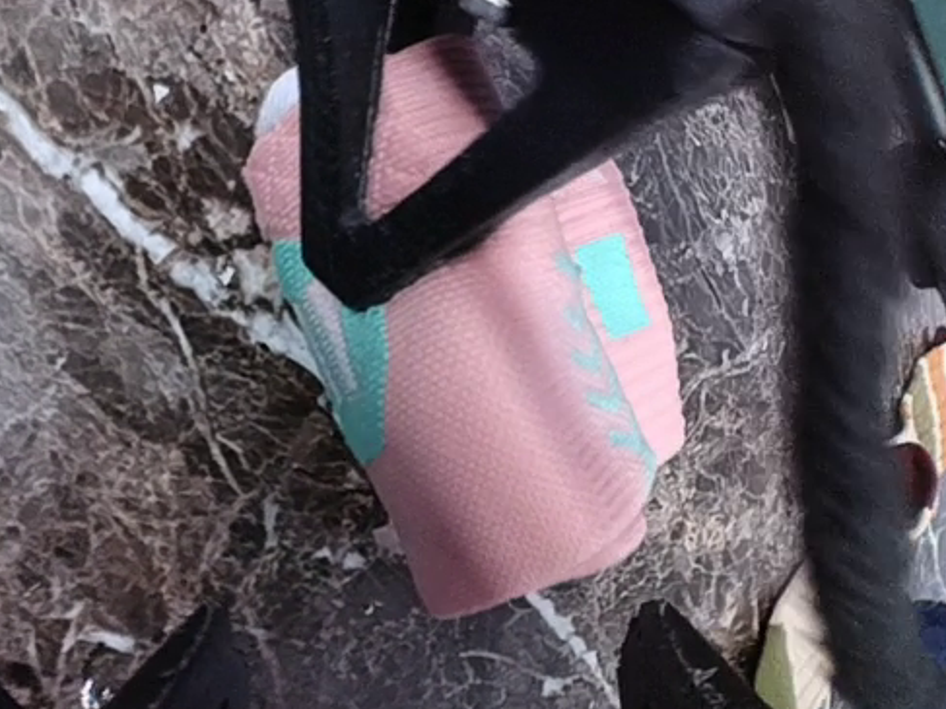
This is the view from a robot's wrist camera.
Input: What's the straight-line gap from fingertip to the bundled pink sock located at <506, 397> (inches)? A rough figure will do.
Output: ~2 in.
